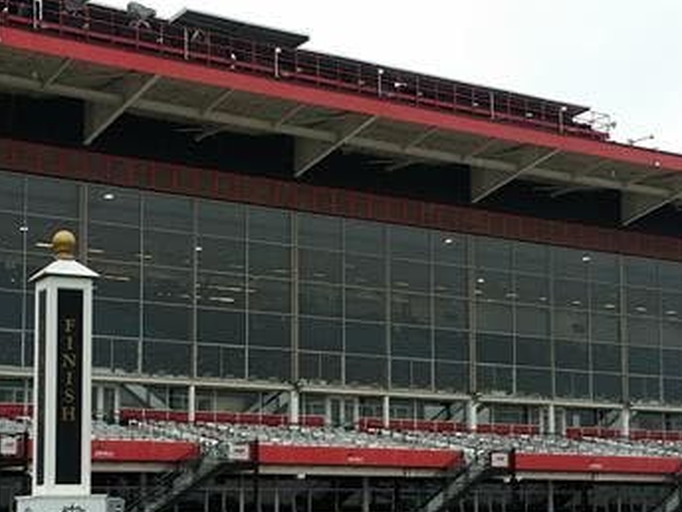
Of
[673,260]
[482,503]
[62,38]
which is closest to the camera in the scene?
[62,38]

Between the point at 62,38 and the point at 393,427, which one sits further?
the point at 393,427

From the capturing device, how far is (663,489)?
58.8 m

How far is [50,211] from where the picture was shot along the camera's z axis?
5140cm

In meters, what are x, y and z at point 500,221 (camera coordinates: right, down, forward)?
(6.77, -1.45, 62.46)

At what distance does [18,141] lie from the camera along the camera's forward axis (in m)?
51.1

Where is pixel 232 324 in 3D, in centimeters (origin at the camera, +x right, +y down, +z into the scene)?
(-405, 257, 5472)

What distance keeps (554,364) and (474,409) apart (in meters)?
5.07

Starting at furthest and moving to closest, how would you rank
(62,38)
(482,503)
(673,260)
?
(673,260) → (482,503) → (62,38)

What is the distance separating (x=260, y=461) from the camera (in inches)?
1848

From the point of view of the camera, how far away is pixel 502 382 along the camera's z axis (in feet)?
202

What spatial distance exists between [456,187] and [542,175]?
3549 mm

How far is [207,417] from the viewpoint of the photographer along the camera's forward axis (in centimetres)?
5301

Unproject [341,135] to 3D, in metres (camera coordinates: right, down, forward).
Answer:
(0.03, -4.45, 54.93)

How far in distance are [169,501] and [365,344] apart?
1533 cm

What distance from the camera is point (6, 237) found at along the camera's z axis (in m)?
50.5

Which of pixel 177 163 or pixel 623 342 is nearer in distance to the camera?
pixel 177 163

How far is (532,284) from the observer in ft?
207

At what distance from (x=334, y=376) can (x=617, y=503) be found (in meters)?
12.9

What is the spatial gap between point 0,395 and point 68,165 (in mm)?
8517

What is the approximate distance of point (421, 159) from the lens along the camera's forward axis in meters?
58.6

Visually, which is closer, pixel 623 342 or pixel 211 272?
pixel 211 272

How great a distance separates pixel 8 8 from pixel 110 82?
201 inches
